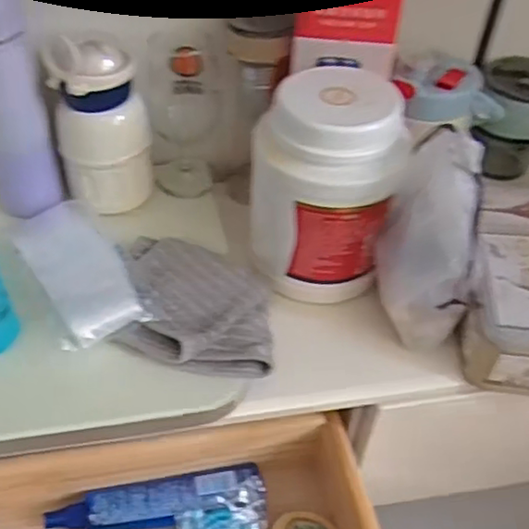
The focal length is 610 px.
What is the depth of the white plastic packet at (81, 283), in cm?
56.0
